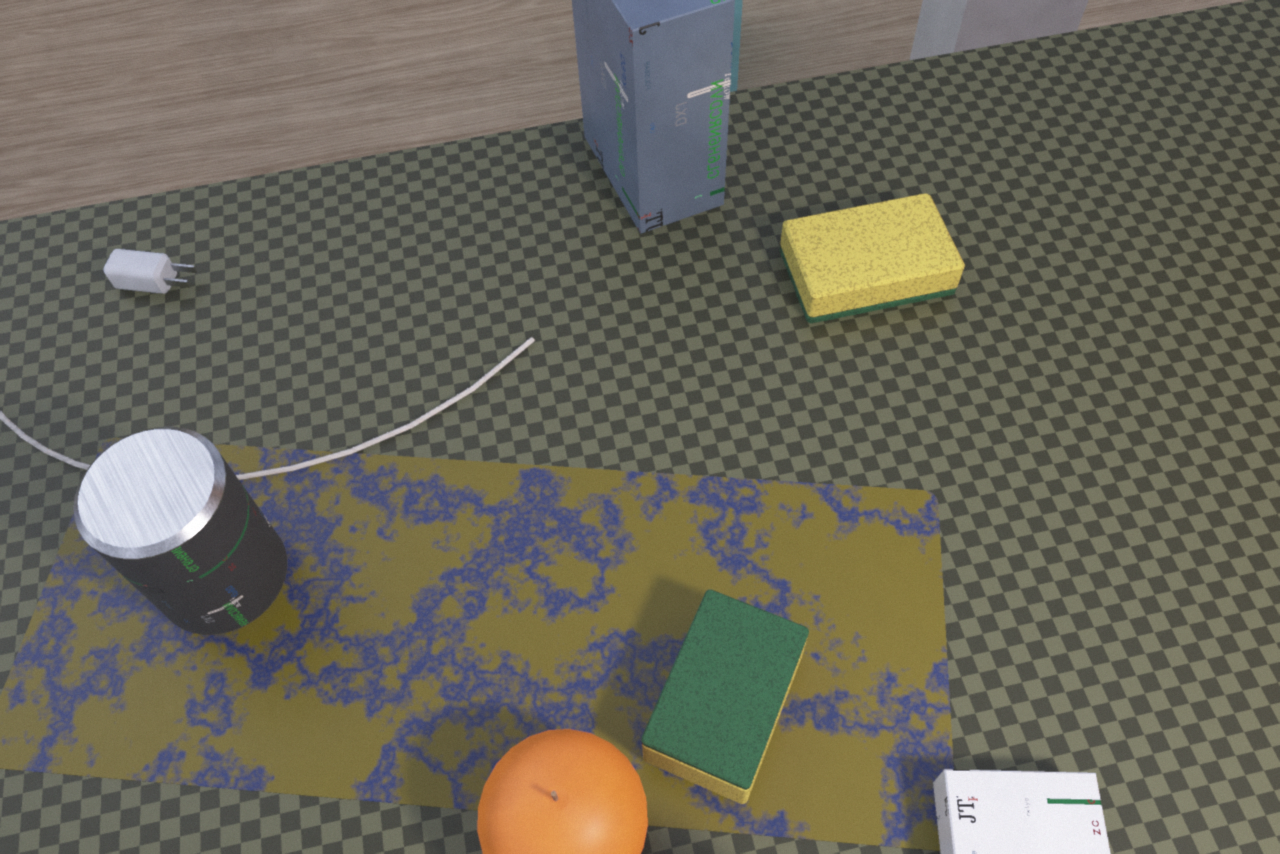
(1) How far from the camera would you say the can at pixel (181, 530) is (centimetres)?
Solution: Estimated at 52.4 cm.
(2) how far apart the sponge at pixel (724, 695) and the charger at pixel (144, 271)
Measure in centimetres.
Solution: I'd say 47.5 cm.
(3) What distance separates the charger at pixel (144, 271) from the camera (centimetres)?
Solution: It's roughly 72.5 cm from the lens.
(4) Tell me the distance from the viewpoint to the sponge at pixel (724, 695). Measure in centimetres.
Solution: Its depth is about 54.8 cm.
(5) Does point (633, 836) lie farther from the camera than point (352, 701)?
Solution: No
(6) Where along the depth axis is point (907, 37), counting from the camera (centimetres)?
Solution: The depth is 211.9 cm.
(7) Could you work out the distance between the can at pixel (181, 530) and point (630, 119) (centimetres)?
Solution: The distance is about 35.8 cm.
